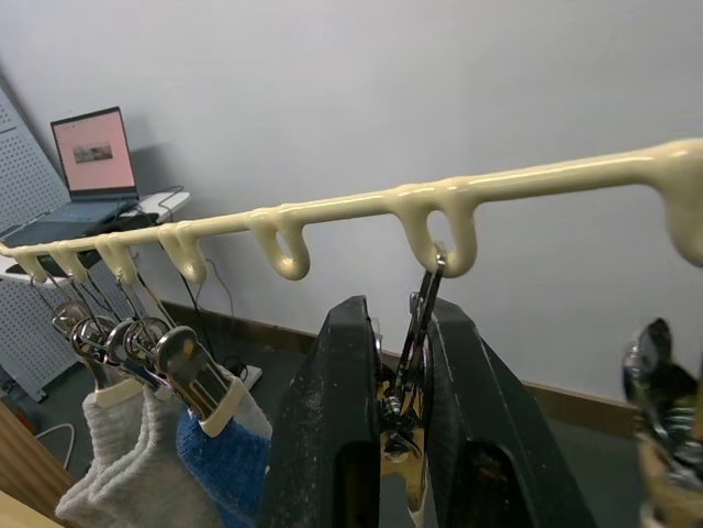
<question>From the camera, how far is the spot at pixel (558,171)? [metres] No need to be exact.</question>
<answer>0.06 metres</answer>
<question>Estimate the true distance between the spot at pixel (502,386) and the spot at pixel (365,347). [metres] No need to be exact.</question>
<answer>0.02 metres</answer>
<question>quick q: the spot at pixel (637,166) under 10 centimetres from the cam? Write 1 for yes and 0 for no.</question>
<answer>1</answer>
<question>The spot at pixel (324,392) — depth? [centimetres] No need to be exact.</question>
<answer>7 centimetres</answer>
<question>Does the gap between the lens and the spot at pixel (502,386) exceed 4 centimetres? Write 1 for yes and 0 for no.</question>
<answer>1</answer>
